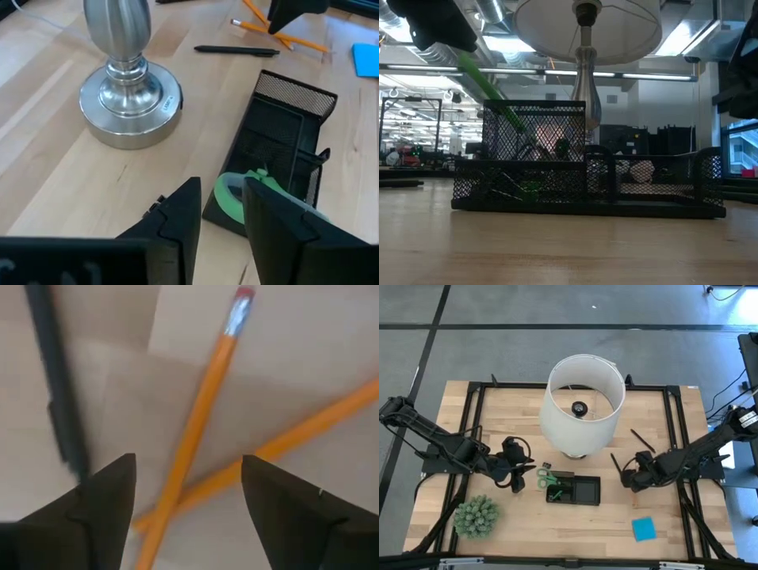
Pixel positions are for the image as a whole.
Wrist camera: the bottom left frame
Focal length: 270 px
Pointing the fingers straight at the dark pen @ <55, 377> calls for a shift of 0.062 metres left and 0.030 metres up.
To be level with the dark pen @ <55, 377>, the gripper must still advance 0.027 metres.
